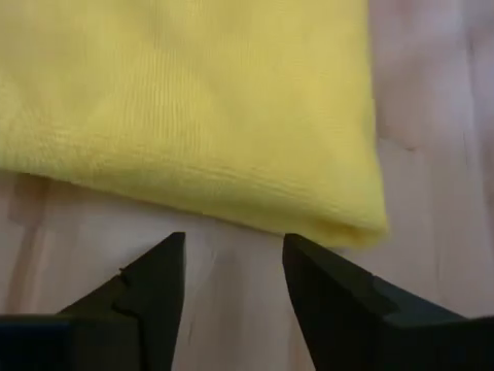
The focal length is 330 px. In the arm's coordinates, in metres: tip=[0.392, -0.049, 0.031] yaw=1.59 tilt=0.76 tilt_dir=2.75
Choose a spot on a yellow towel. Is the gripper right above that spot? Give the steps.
Yellow towel: at (185, 104)
Spot straight below the gripper: (213, 255)
Error right in the image ≈ -0.020 m
Error up in the image ≈ 0.046 m
Image right, in the arm's axes = (cos(yaw), sin(yaw)) = (cos(1.59), sin(1.59)) = (-0.019, 1.000)
Image up, in the arm's axes = (-sin(yaw), cos(yaw)) = (-1.000, -0.019)
Move = error right · image right + error up · image up = -0.020 · (-0.019, 1.000) + 0.046 · (-1.000, -0.019) = (-0.046, -0.021) m
Target = tip + move = (0.392, -0.049) + (-0.046, -0.021) = (0.346, -0.070) m
Length of the move = √((-0.046)² + (-0.021)²) = 0.051 m
Lined up (within 0.02 m)? 0.051 ≥ 0.02, so no
